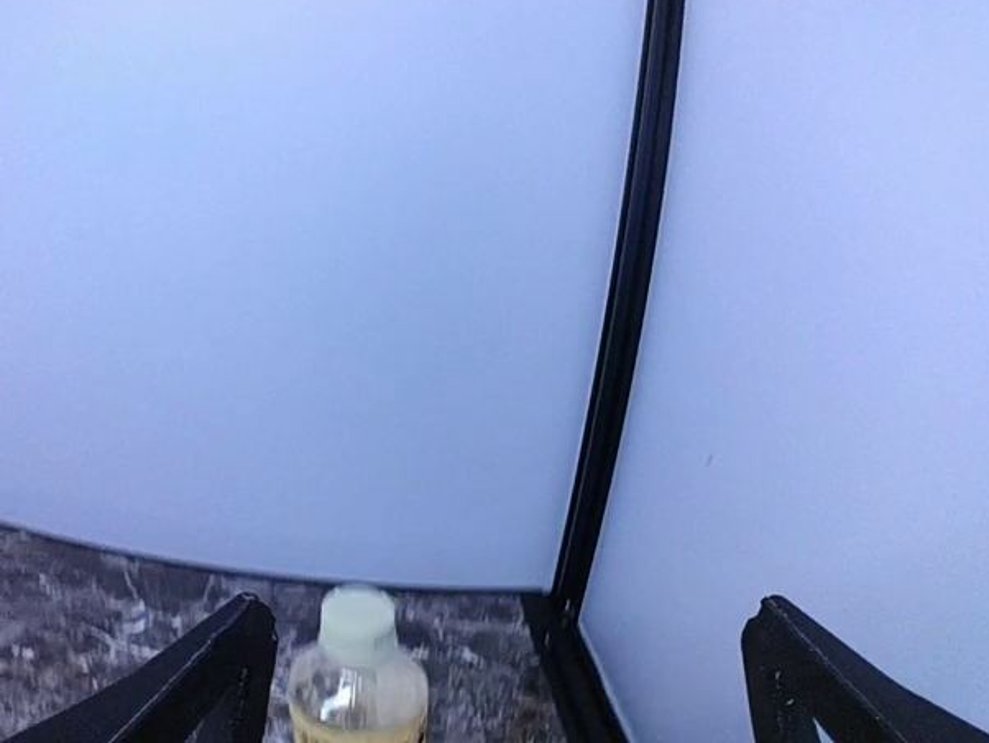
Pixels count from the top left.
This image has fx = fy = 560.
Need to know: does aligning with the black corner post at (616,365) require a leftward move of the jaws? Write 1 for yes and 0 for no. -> 0
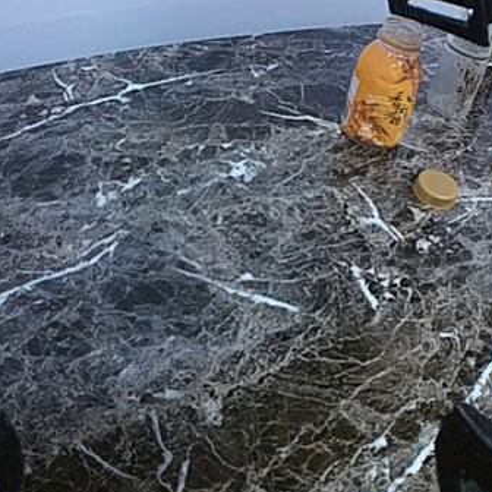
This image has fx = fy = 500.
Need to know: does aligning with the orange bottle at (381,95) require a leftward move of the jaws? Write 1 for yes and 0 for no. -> 0
